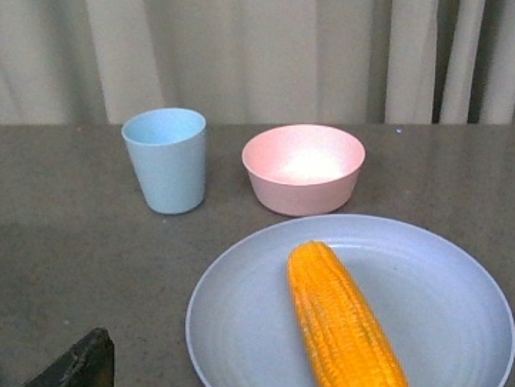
How big is the sideways gap from the hand to the plate seen at (444, 313), and which way?
(A) right: 10.0 centimeters (B) left: 10.0 centimeters
A

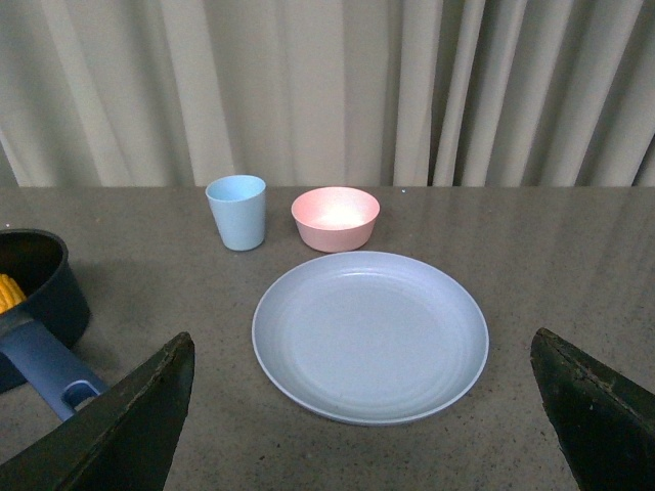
How big is the sideways gap from the hand to the plate seen at (372, 338), and which way?
(A) right: 3.6 centimeters (B) left: 3.6 centimeters
A

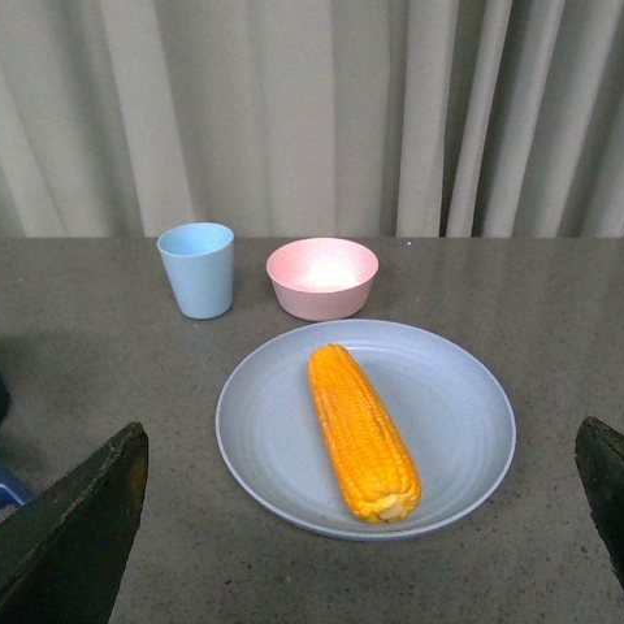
How big is the sideways gap from the hand to the plate seen at (449, 406), and which way?
(A) right: 10.1 centimeters (B) left: 10.1 centimeters
A

